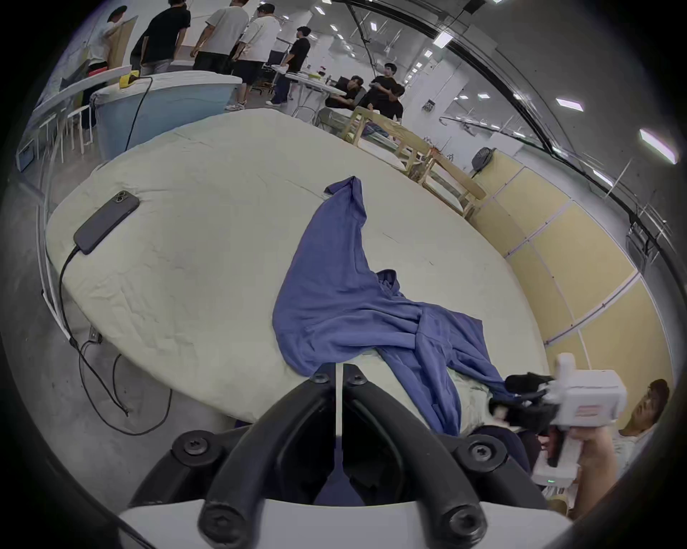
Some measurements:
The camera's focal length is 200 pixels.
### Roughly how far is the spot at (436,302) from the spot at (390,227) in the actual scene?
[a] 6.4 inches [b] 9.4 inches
[b]

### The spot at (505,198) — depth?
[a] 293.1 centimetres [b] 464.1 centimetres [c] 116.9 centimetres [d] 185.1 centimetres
[d]

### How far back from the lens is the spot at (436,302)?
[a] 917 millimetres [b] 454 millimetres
[b]

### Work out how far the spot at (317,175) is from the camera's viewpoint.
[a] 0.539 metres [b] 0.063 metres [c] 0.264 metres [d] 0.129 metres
[a]

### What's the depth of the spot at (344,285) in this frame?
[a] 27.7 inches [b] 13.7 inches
[b]

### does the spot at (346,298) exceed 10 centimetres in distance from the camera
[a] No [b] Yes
[b]

